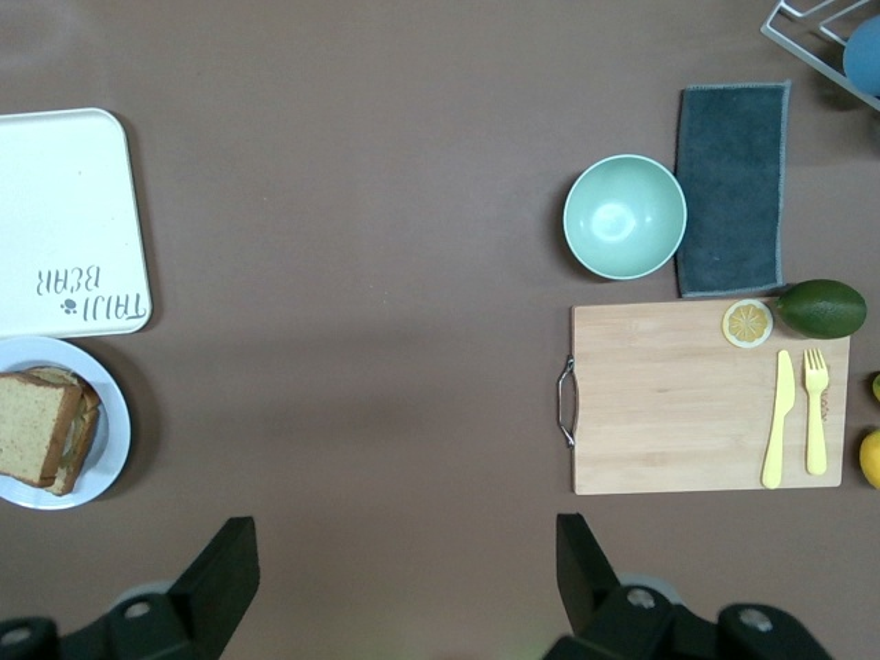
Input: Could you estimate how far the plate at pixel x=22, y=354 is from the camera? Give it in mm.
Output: 640 millimetres or so.
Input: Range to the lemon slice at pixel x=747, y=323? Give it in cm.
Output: The camera is 62.4 centimetres from the lemon slice at pixel x=747, y=323.
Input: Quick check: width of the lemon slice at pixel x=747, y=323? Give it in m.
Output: 0.058 metres wide.
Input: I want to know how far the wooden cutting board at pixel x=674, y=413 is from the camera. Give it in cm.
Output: It's about 64.4 centimetres away.
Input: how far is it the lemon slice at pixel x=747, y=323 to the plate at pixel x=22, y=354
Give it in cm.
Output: It's about 87.0 centimetres.
